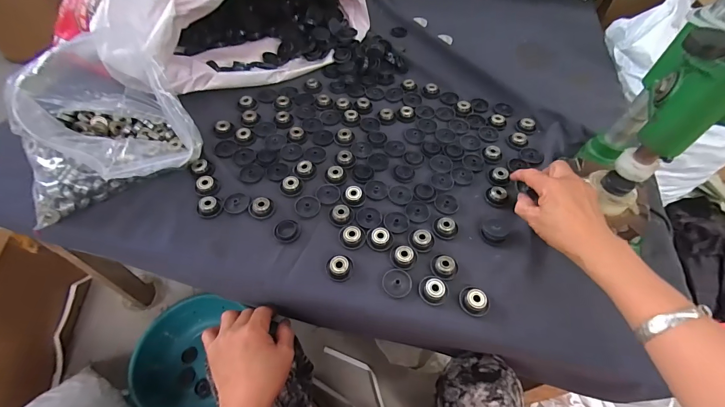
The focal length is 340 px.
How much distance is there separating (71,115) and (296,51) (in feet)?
1.216

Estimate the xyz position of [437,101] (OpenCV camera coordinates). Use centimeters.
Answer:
(13.2, -18.1, 60.2)

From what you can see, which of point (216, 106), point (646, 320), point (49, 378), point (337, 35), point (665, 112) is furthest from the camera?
point (49, 378)

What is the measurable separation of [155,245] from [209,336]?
0.430ft

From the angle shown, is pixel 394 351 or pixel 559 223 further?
pixel 394 351

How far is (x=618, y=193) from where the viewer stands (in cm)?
42.4

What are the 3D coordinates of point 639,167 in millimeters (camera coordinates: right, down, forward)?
(316, -41, 387)

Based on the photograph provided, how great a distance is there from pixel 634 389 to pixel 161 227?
578 millimetres

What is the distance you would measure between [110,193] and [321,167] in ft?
0.925

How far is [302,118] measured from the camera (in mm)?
565

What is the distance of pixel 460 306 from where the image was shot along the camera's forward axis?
1.271 feet

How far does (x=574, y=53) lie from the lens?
2.298 ft

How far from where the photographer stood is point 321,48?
649 mm

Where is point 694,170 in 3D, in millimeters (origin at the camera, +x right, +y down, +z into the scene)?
(692, -69, 708)

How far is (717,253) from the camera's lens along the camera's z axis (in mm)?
736

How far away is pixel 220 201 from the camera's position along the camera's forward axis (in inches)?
17.89

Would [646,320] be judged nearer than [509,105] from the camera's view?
Yes

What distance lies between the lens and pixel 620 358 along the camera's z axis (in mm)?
372

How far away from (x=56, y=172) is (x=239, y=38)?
412 mm

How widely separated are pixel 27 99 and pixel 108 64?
10.6 centimetres

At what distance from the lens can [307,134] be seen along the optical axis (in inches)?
21.26

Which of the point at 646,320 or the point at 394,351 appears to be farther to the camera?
the point at 394,351

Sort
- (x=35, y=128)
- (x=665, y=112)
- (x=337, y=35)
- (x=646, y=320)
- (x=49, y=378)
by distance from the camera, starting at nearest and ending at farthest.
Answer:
(x=646, y=320)
(x=665, y=112)
(x=35, y=128)
(x=337, y=35)
(x=49, y=378)
